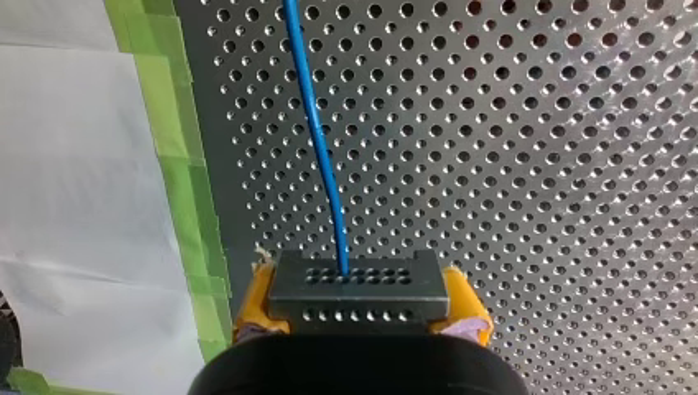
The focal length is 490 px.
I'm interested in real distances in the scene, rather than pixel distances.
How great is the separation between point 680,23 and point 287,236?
1.024ft

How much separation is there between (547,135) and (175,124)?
0.27 meters

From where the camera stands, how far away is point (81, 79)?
377mm

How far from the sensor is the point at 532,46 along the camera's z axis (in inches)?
12.09

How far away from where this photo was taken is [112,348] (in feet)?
1.88

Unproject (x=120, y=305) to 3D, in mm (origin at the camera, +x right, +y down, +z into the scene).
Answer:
(-244, 100, 528)

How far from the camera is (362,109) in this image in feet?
1.14

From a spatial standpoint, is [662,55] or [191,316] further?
[191,316]

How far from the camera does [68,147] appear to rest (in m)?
0.42

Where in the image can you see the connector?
(359, 278)

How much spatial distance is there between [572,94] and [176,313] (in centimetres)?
41.7

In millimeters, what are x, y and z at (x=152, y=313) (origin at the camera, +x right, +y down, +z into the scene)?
(-209, 107, 523)

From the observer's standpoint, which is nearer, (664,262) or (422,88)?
(422,88)

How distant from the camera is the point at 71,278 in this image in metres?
0.53

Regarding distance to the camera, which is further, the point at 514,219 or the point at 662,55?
the point at 514,219

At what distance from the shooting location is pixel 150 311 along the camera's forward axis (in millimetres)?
522

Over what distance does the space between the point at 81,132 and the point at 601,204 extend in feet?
1.34

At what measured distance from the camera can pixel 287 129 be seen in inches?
14.47
